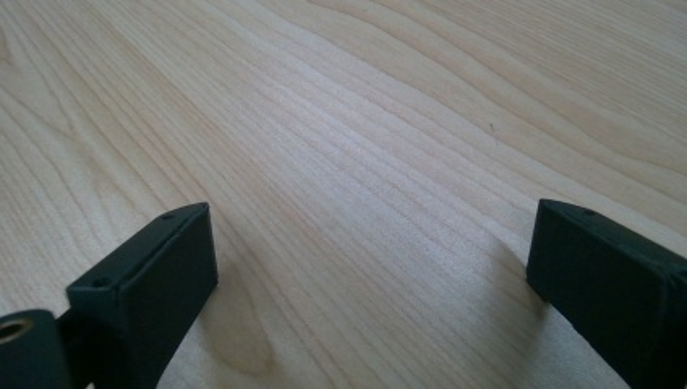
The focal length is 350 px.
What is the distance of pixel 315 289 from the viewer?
0.097m

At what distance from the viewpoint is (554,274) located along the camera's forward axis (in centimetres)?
7.8

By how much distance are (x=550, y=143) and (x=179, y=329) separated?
12.3 centimetres

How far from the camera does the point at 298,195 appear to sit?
111mm

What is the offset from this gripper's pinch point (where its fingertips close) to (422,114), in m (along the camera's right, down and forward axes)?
(0.019, -0.035, 0.013)

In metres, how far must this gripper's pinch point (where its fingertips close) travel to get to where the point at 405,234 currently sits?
0.014

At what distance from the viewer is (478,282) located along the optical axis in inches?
3.86

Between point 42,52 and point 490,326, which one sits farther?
point 42,52

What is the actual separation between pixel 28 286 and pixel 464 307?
0.396ft

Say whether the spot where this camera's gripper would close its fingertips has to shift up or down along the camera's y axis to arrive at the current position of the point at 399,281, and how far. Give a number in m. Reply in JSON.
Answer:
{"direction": "down", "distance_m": 0.018}

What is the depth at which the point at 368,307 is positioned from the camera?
0.095 m

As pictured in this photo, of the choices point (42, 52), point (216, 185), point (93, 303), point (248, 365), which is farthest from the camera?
point (42, 52)

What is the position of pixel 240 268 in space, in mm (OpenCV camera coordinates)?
(-29, 21, 100)

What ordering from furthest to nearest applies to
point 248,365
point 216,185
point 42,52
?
point 42,52 > point 216,185 > point 248,365

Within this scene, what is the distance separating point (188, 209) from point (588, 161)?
0.123 meters

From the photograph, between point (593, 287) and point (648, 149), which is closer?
point (593, 287)

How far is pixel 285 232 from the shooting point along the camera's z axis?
0.105 m

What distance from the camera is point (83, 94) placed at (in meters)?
0.130

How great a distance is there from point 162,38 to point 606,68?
0.177 metres

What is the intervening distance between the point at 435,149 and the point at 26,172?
0.441ft

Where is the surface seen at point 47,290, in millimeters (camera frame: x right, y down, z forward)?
(-82, 27, 97)

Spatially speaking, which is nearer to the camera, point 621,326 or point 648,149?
point 621,326

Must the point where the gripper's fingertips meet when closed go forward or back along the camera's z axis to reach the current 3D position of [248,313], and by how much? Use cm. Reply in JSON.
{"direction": "back", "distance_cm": 1.8}

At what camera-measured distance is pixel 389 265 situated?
0.100m

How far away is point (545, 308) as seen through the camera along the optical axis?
9.5 cm

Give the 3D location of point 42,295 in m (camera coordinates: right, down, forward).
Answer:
(-0.083, 0.028, 0.096)

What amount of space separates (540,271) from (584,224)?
1.8 cm
